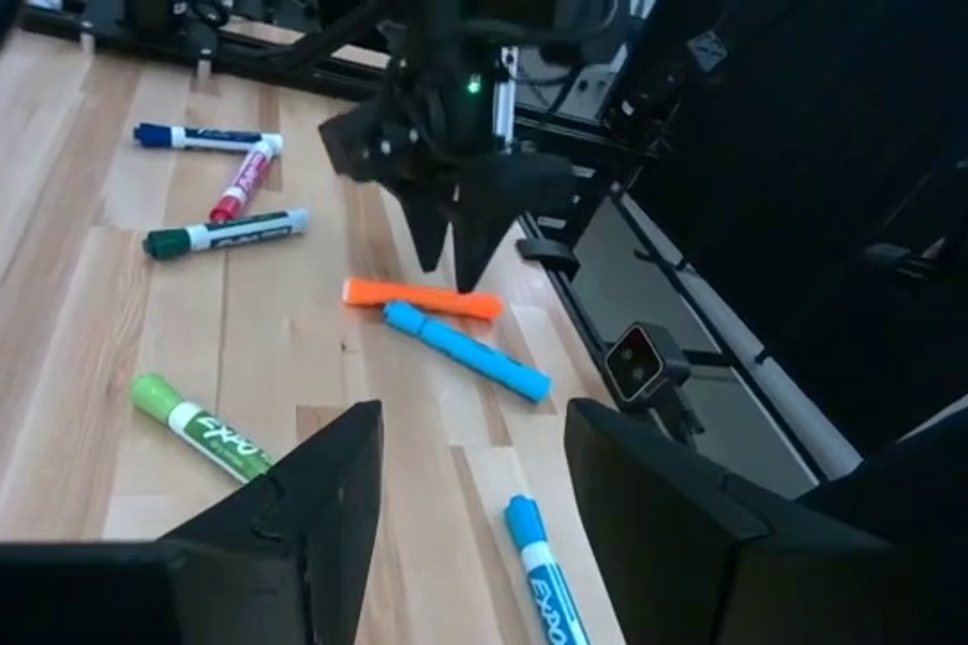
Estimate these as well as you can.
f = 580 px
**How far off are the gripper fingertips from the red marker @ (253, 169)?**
~41.7 cm

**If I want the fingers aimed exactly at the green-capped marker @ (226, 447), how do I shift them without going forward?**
left 10.8 cm, down 9.5 cm

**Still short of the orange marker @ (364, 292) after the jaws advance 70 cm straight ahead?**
no

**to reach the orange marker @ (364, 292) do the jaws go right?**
no

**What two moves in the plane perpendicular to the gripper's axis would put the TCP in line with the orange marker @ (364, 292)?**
left 5.5 cm, down 6.0 cm

